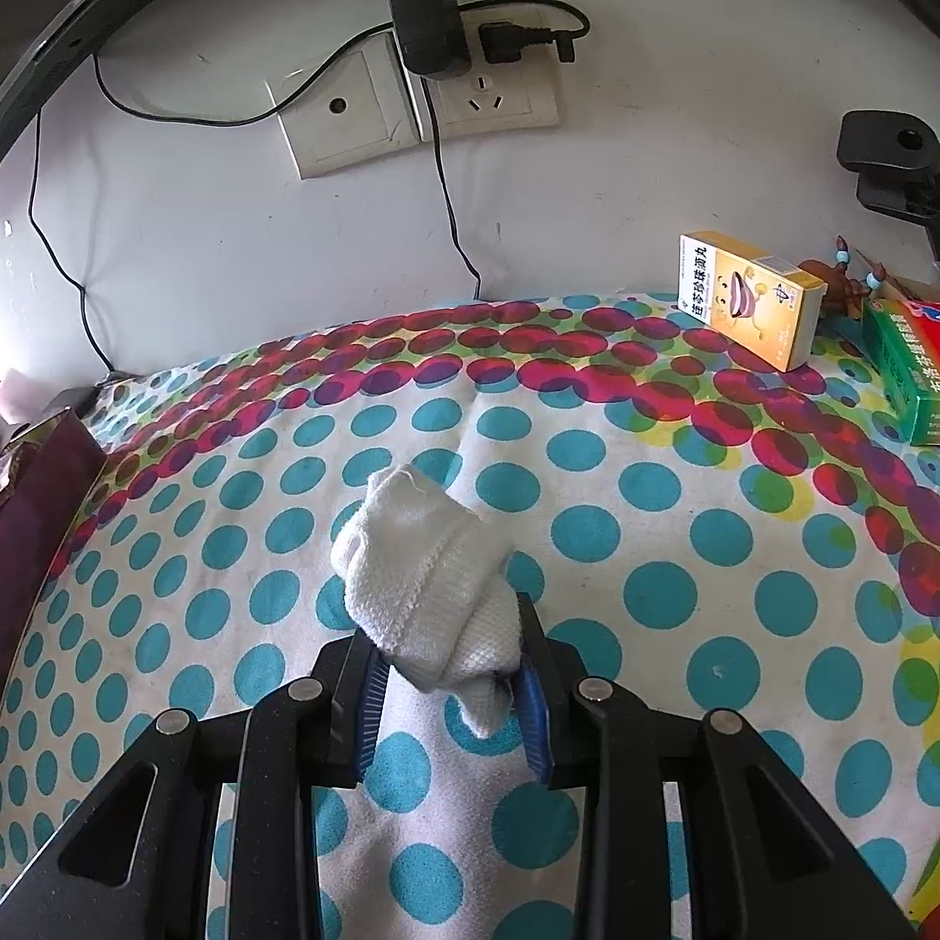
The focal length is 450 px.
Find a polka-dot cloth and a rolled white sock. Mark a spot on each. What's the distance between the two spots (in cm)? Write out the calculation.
Polka-dot cloth: at (664, 551), depth ≈ 13.7 cm
Rolled white sock: at (425, 572), depth ≈ 9.8 cm
Difference across the image ≈ 7.8 cm
Depth difference = 13.7 - 9.8 = 3.9 cm
Straight-line distance = sqrt(difference across the image^2 + depth difference^2) = sqrt(7.8^2 + 3.9^2) = 8.7 cm
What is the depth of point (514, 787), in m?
0.100
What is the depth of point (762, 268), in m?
0.161
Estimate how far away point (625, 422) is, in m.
0.181
